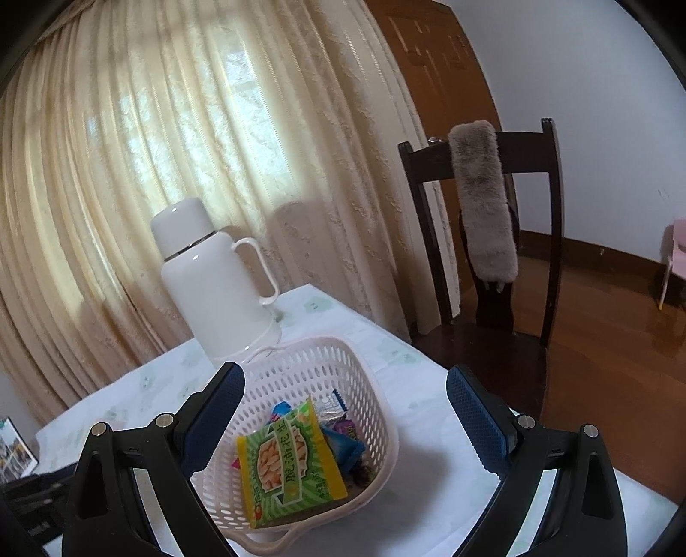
> I'd like the distance from the camera to the surface at (x=356, y=404). Answer in m. Tell me briefly.
Looks like 0.206 m.
> I'd like the distance from the camera to the surface at (x=173, y=297). Answer in m. Tell me briefly.
Looks like 0.310 m.
> I'd like the distance from the camera to the surface at (x=330, y=126). Answer in m. Tell me briefly.
Looks like 0.835 m.
> I'd like the distance from the camera to the surface at (x=314, y=377). Answer in m. Tell me briefly.
Looks like 0.234 m.
> I'd like the distance from the camera to the surface at (x=455, y=345). Answer in m. Tell me briefly.
Looks like 0.659 m.
> I'd like the distance from the camera to the surface at (x=227, y=408). Answer in m. Tell me briefly.
Looks like 0.089 m.
> Straight-line distance, the surface at (x=173, y=297) to the surface at (x=455, y=345)? Answer in m. Tell me briefly.
~0.655 m
> Depth reading at the surface at (x=378, y=400)? Answer in m. Tell me briefly.
That's 0.144 m.
